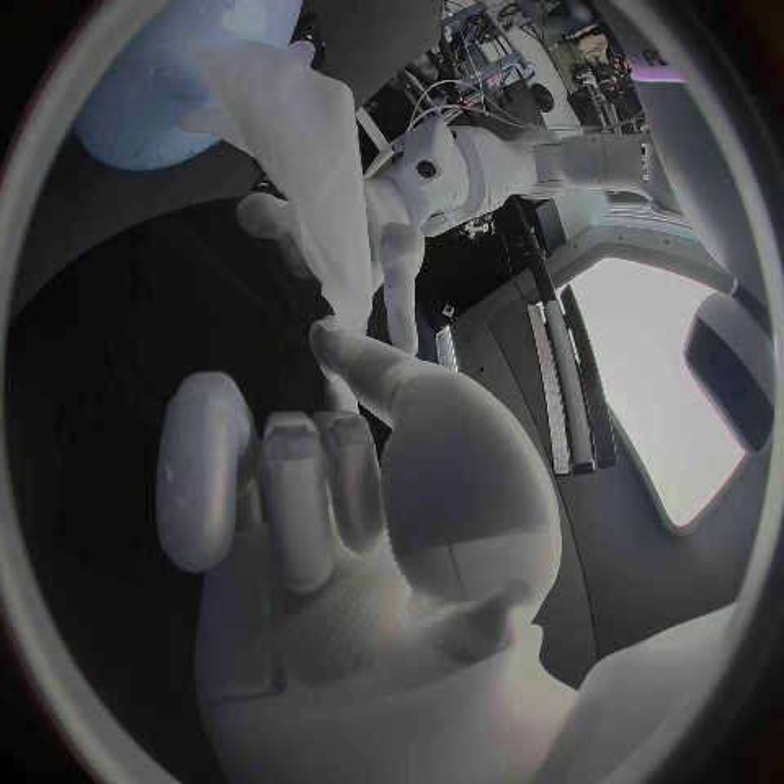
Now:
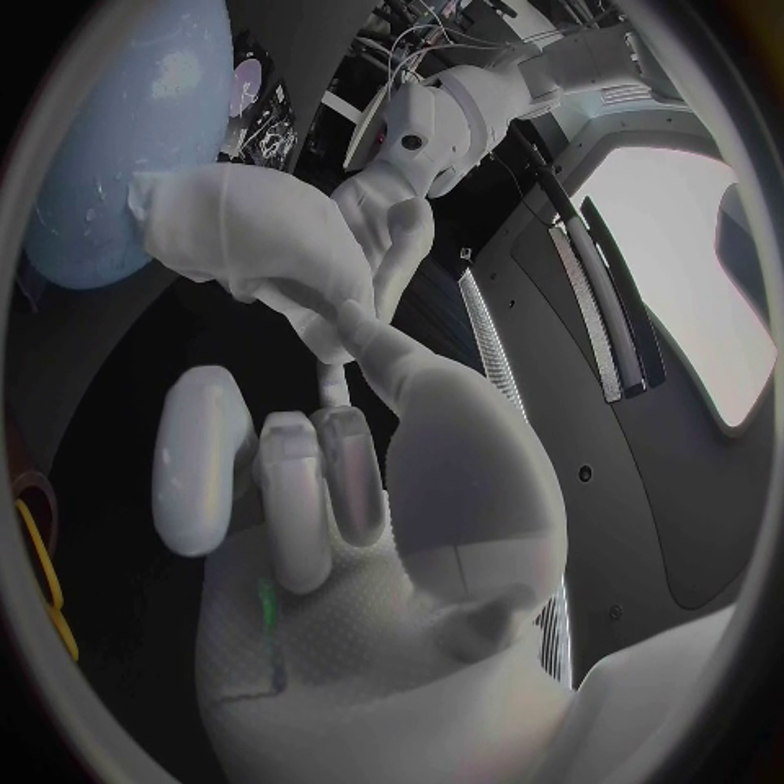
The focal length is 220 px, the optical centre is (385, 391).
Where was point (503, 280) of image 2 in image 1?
[478, 346]
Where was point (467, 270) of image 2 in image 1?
[447, 327]
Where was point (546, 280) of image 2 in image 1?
[517, 357]
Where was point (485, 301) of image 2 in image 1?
[457, 360]
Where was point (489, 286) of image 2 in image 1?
[463, 348]
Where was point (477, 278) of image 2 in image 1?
[454, 337]
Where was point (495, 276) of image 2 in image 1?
[471, 340]
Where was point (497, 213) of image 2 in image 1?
[485, 283]
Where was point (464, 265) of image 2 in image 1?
[445, 321]
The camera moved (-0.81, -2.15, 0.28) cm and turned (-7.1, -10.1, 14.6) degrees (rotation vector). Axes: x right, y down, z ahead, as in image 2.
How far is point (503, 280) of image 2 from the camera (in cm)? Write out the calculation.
In image 1: (478, 346)
Lens distortion: too large to triangulate
Depth by eye ≈ 194.7 cm
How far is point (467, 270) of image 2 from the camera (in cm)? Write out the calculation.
In image 1: (447, 327)
Lens distortion: too large to triangulate
Depth by eye ≈ 252.3 cm
